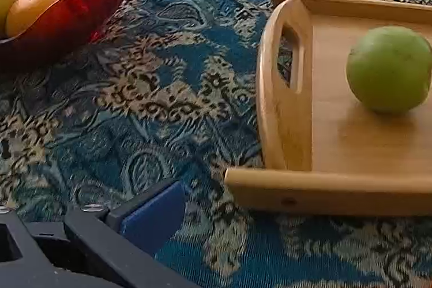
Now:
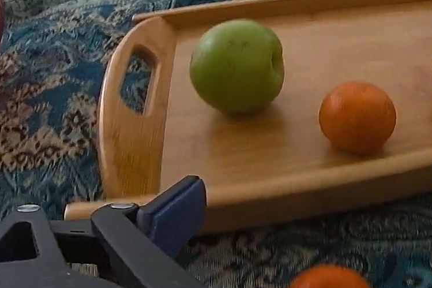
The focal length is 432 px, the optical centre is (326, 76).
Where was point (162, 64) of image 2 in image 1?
[305, 47]
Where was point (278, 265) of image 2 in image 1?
[418, 253]
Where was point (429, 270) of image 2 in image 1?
out of view
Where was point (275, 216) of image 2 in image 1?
[422, 210]
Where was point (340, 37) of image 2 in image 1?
out of view
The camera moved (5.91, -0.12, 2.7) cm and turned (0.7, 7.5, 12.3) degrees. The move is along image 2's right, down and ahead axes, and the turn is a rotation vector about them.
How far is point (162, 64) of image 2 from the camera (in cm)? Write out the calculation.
Match in image 1: (305, 47)
Lens distortion: too large to triangulate
Depth by eye ≈ 31.3 cm
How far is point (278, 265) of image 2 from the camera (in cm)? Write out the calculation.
Match in image 1: (418, 253)
Lens distortion: too large to triangulate
Depth by eye ≈ 17.8 cm
